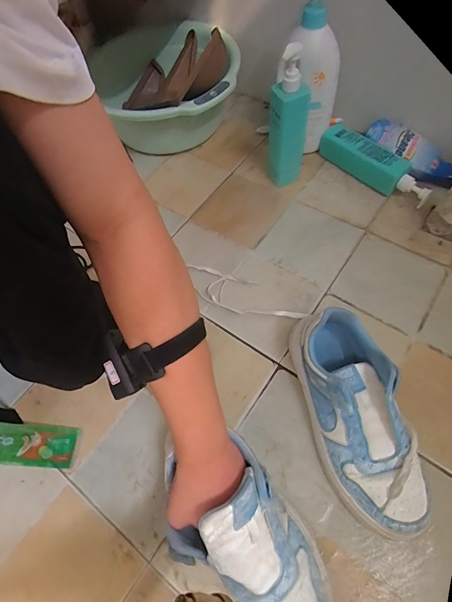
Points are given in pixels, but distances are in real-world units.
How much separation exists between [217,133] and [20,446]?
77.4cm

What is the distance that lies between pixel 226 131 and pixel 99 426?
707mm

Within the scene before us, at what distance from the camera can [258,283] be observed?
563mm

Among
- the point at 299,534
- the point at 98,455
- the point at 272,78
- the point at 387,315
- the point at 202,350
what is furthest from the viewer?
the point at 272,78

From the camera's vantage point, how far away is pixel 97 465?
452 mm

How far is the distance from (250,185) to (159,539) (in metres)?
0.64

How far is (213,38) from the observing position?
64.5cm

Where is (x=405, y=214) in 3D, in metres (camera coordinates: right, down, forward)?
(0.363, -0.175, 0.651)

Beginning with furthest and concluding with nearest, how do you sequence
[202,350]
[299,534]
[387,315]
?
[387,315], [299,534], [202,350]

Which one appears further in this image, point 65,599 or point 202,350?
point 65,599

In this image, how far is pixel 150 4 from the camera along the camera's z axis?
31.48 inches

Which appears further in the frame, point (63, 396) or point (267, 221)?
point (267, 221)

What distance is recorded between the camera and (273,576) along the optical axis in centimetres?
32.2

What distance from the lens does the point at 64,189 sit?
22.0 centimetres

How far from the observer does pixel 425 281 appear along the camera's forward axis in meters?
0.56

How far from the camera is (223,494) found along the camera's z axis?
1.053 ft

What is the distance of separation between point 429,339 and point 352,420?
0.761 ft

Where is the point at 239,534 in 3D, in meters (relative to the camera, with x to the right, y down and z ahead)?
(0.013, 0.221, 0.306)

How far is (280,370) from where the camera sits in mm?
495

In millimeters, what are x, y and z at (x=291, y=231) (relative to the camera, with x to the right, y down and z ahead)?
(128, -135, 631)

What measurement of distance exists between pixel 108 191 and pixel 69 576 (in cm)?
45.9

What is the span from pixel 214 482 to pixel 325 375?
17.3cm

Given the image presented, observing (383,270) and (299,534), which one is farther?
(383,270)
